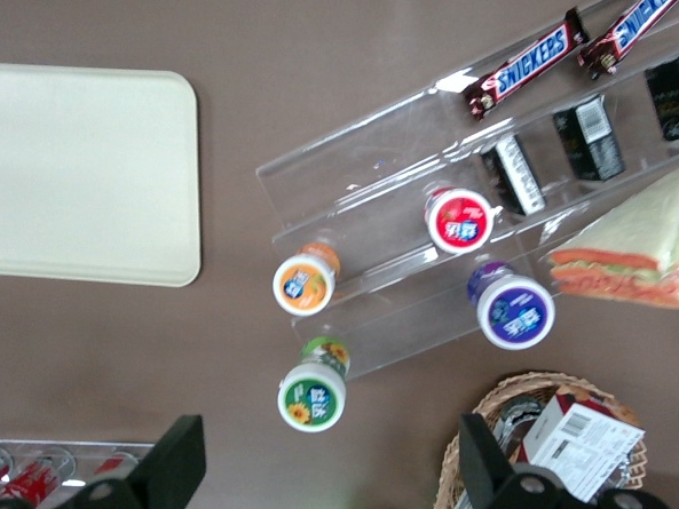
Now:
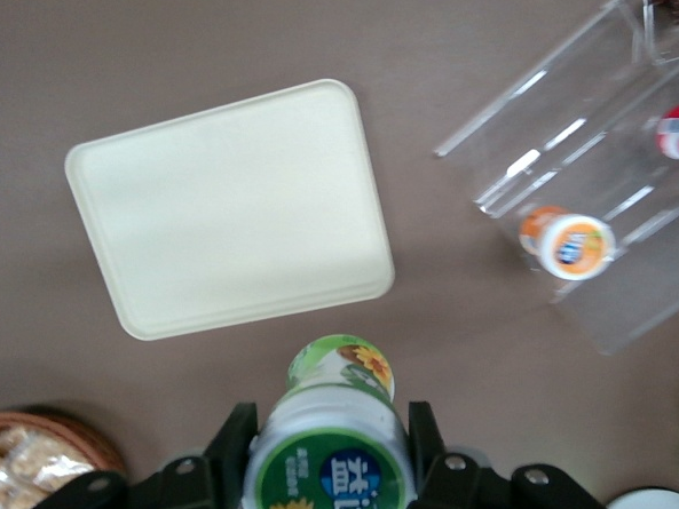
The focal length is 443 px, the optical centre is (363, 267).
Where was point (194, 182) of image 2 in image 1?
[31, 131]
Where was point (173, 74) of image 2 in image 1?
[30, 21]
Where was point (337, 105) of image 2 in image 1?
[179, 100]
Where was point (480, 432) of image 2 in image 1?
[253, 437]
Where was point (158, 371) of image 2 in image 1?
out of view
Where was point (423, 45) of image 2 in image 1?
[269, 69]
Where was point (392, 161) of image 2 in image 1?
[221, 166]
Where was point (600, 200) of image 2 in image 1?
[396, 253]
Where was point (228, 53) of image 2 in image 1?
[89, 19]
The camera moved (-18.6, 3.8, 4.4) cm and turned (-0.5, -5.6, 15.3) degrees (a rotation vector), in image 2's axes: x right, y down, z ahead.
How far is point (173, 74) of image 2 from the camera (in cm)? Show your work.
In image 1: (30, 21)
Lens distortion: small
Without the rotation = (30, 21) rotated by (0.5, 5.6, -15.3) degrees = (43, 118)
Disparity in x = 43 - 173 = -130 px
Pixels from centre = 43 - 363 = -320 px
Depth = (focal length · move right - pixels from centre · move ahead) / disparity = (443 · (-18.6) - (-320) · 4.4) / (-130) = (-8239.8 - (-1408)) / (-130) = -6831.8 / (-130) = 52.6 cm
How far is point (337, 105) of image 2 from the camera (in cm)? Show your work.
In image 1: (179, 100)
Lens distortion: small
Without the rotation = (179, 100) rotated by (0.5, 5.6, -15.3) degrees = (191, 149)
Disparity in x = 191 - 337 = -146 px
Pixels from centre = 191 - 363 = -172 px
Depth = (focal length · move right - pixels from centre · move ahead) / disparity = (443 · (-18.6) - (-172) · 4.4) / (-146) = (-8239.8 - (-756.8)) / (-146) = -7483 / (-146) = 51.3 cm
